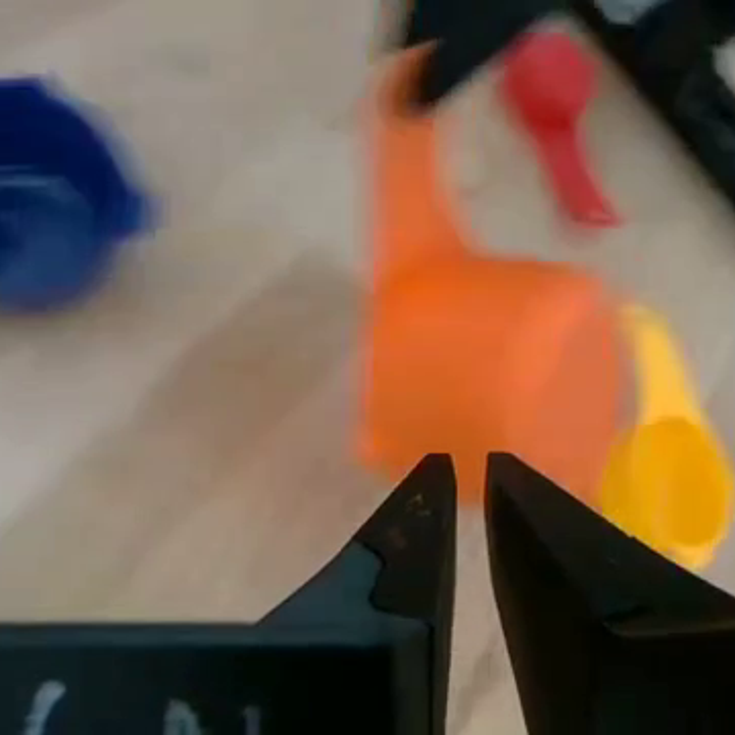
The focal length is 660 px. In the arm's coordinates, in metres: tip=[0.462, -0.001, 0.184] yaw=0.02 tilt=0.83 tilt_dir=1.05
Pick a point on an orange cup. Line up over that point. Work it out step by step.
Orange cup: pixel (495, 356)
Where the gripper would land: (211, 557)
Offset right in the image ≈ 0.035 m
Offset up in the image ≈ 0.042 m
Image right, in the arm's axes = (cos(yaw), sin(yaw)) = (cos(0.02), sin(0.02)) = (1.000, 0.020)
Image up, in the arm's axes = (-sin(yaw), cos(yaw)) = (-0.020, 1.000)
Move = offset right * image right + offset up * image up = 0.035 * (1.000, 0.020) + 0.042 * (-0.020, 1.000) = (0.034, 0.043) m
Goal = tip + move = (0.462, -0.001) + (0.034, 0.043) = (0.496, 0.042) m
Length of the move = sqrt(0.034^2 + 0.043^2) = 0.055 m
Lined up before moving (within 0.02 m)? 0.055 >= 0.02, so no
